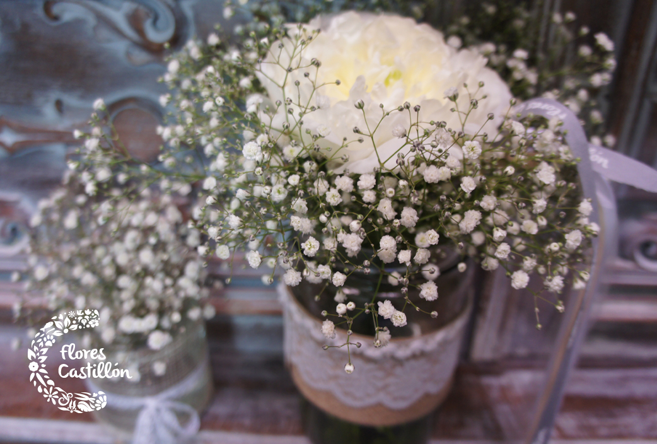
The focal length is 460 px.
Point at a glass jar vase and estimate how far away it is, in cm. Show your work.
Location: (157, 384)
Opposite edges: (96, 417), (207, 355)
Size in the image = sqrt((207 - 96)**2 + (417 - 355)**2) = 127 px
True size ~ 8.2 cm
Distance = focal length * true size / size in the image = 460 * 8.2 / 127 = 29.7 cm
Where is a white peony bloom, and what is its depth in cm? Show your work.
Location: (377, 81)
Opposite edges: (259, 79), (507, 86)
Size in the image = sqrt((507 - 259)**2 + (86 - 79)**2) = 248 px
True size ~ 11.8 cm
Distance = focal length * true size / size in the image = 460 * 11.8 / 248 = 21.9 cm
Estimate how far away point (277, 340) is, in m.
0.380
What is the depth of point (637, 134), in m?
0.309
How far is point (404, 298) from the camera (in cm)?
23.8
